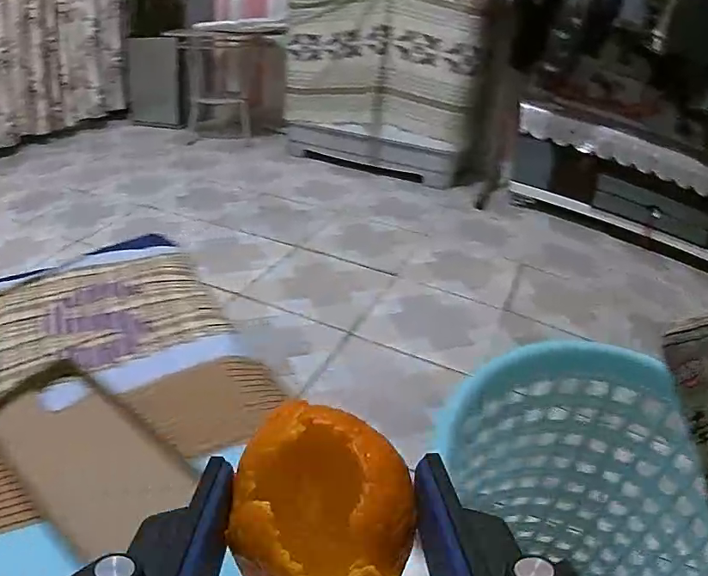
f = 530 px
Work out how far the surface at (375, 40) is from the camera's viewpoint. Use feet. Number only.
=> 6.1
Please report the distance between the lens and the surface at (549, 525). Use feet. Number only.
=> 1.3
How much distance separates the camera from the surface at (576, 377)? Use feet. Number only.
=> 1.1
